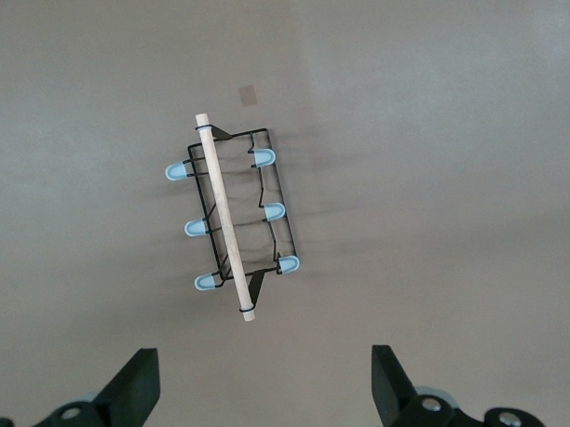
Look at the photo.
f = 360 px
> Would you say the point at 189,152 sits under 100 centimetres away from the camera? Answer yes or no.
yes
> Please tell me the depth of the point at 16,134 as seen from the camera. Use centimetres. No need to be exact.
It's about 58 centimetres away.
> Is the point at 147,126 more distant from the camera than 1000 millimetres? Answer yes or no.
no
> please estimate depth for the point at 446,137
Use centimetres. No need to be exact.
I'd say 57 centimetres.
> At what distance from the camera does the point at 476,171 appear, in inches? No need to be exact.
About 23 inches from the camera.
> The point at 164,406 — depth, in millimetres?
Somewhere near 650 millimetres.
